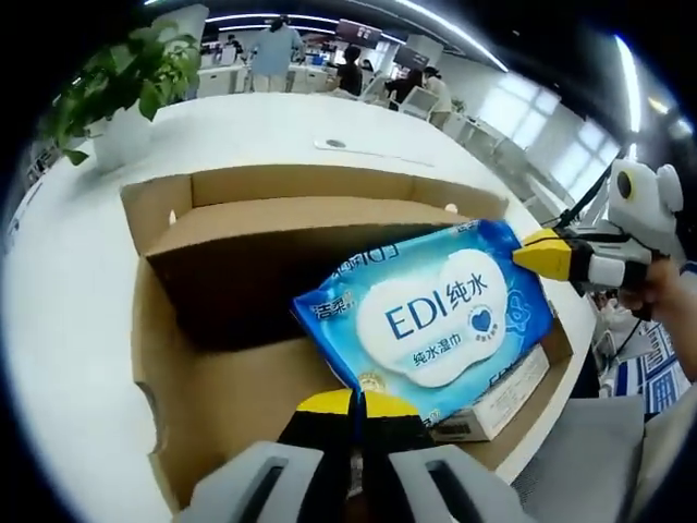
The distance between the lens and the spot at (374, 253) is 0.136 meters.
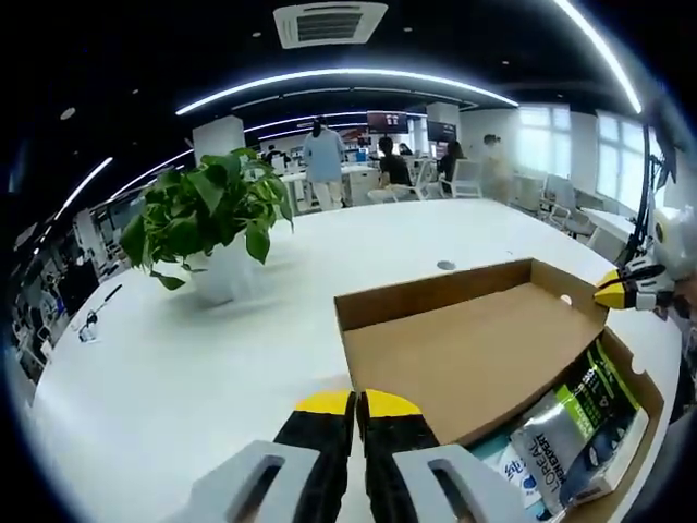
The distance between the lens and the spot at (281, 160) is 4.402 meters.
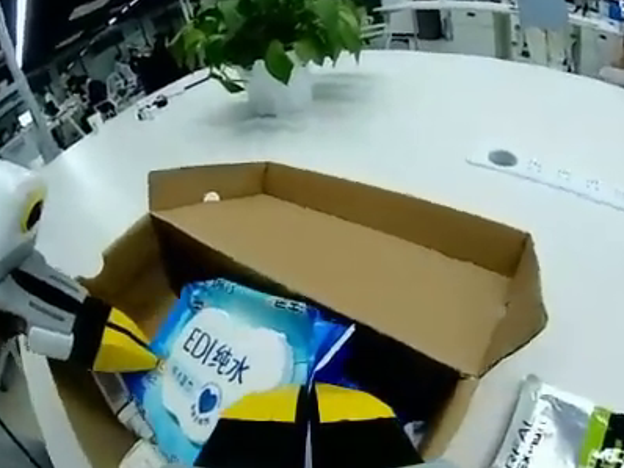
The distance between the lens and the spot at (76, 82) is 4.273 meters.
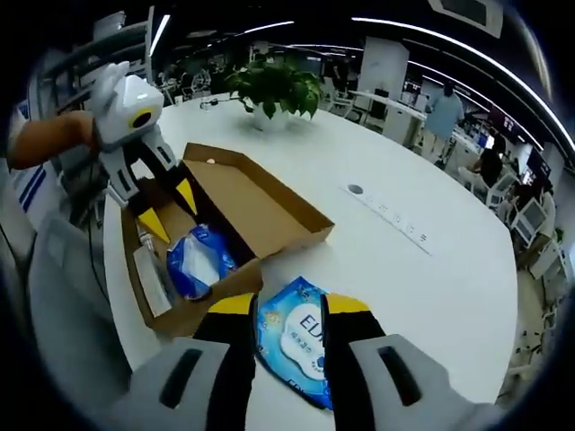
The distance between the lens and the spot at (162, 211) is 0.347 meters.
